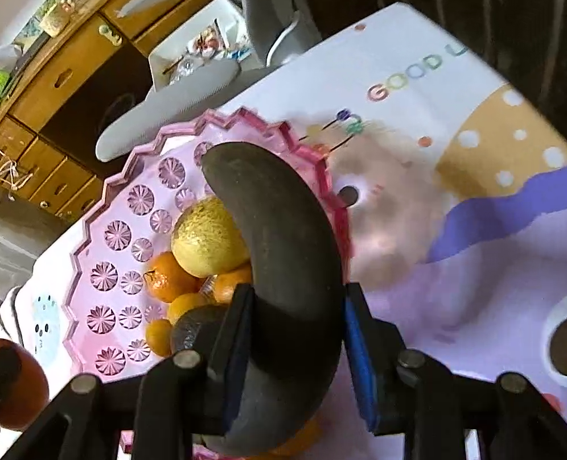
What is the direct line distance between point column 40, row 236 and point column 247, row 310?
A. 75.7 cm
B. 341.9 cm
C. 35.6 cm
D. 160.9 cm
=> D
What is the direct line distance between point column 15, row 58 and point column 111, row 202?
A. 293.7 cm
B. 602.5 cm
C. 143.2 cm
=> C
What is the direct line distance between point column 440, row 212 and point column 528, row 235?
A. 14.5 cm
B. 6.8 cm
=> B
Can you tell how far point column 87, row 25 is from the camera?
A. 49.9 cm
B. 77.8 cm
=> B
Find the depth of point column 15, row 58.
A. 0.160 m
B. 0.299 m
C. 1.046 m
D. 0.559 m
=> C
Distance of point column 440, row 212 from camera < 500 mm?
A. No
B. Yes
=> B
